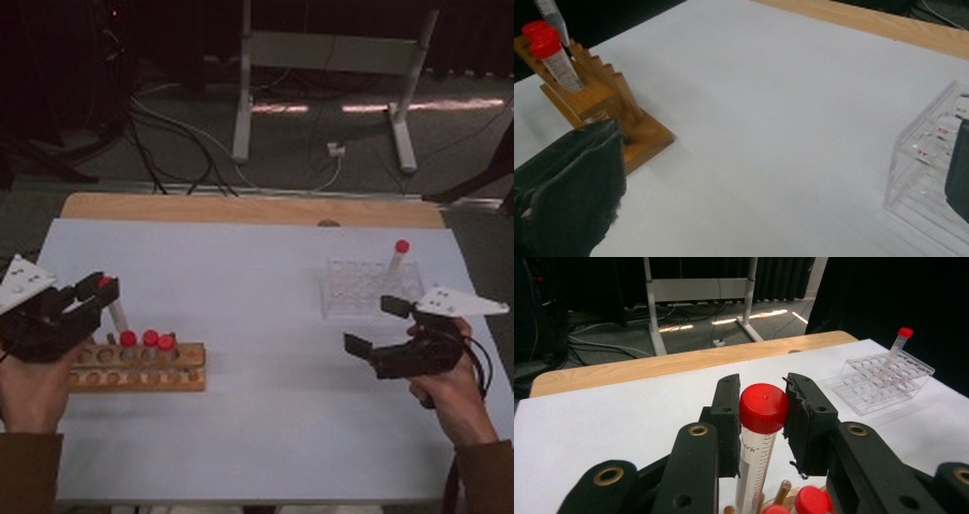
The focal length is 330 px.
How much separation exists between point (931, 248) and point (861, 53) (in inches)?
9.76

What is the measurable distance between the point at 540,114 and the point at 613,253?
262 millimetres

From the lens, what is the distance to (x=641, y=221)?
28.4 centimetres

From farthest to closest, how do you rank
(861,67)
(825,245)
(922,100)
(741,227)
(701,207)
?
1. (861,67)
2. (922,100)
3. (701,207)
4. (741,227)
5. (825,245)

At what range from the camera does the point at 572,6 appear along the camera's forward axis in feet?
3.134

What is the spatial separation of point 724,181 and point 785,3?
1.352 feet

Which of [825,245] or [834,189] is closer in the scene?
[825,245]

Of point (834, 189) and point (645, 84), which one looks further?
point (645, 84)

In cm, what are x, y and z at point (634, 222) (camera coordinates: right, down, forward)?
(-8.9, 7.9, 28.4)

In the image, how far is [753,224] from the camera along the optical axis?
0.854 feet

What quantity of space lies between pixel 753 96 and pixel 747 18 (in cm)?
20.7

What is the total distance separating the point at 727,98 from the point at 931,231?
24.0 cm

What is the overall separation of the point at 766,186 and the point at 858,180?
0.251 feet

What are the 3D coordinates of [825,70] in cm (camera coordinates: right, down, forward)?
(9.9, -6.9, 38.6)

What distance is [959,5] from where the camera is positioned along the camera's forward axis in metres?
1.621

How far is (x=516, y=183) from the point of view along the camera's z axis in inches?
2.36

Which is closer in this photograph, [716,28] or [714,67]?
[714,67]

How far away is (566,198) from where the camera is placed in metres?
0.065

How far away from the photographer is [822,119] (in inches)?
12.94

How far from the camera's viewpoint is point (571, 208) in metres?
0.067

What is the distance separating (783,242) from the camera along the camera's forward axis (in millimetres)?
245

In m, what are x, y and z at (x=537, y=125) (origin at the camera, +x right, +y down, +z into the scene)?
(-0.256, -0.004, 0.421)

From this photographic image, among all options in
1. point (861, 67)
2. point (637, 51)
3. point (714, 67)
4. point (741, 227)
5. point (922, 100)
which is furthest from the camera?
point (637, 51)
